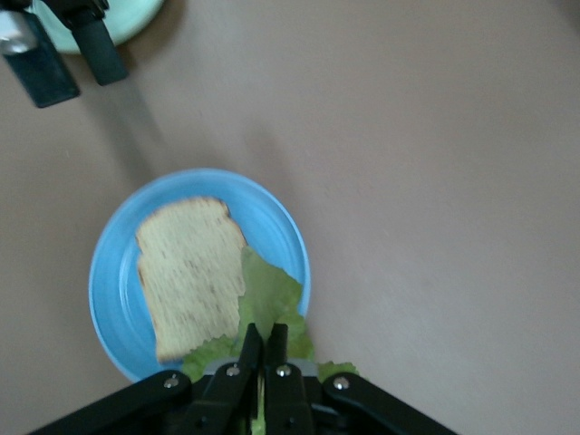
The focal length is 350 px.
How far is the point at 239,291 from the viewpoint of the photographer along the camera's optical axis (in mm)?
296

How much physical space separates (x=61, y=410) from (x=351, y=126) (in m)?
0.379

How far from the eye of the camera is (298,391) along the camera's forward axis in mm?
104

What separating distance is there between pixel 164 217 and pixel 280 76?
7.32 inches

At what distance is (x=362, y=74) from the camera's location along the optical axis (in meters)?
0.359

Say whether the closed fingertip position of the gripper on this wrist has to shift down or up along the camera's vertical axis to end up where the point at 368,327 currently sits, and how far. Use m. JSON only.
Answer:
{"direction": "down", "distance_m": 0.037}

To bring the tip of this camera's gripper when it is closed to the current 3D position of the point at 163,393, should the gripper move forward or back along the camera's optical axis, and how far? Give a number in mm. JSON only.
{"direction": "back", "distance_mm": 60}

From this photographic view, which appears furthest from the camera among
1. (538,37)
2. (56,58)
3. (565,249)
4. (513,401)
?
(538,37)

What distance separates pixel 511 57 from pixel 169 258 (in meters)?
0.388

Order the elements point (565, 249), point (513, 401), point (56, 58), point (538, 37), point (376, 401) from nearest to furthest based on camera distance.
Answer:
1. point (376, 401)
2. point (56, 58)
3. point (513, 401)
4. point (565, 249)
5. point (538, 37)

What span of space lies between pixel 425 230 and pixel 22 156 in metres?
0.420

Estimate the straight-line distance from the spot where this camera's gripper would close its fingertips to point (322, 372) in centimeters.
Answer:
5.7

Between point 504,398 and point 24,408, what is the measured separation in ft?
1.391

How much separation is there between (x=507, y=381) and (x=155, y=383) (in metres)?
0.306

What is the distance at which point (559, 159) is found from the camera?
1.078ft

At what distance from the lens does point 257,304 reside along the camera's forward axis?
6.34 inches

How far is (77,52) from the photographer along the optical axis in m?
0.367

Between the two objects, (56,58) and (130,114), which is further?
(130,114)

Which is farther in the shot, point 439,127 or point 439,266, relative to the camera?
point 439,127

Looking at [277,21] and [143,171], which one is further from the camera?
[277,21]

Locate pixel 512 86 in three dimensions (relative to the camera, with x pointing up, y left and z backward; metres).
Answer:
(0.132, -0.220, -0.346)

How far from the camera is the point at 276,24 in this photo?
0.378 m

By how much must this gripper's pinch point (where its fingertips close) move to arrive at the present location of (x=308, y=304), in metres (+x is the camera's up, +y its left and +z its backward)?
(-0.017, -0.025, -0.151)

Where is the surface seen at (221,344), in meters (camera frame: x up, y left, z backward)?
(-0.062, 0.035, -0.174)

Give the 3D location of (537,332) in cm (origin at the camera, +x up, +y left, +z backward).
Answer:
(-9.8, -21.3, -30.1)

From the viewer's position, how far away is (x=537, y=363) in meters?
0.296

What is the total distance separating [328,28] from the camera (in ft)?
1.222
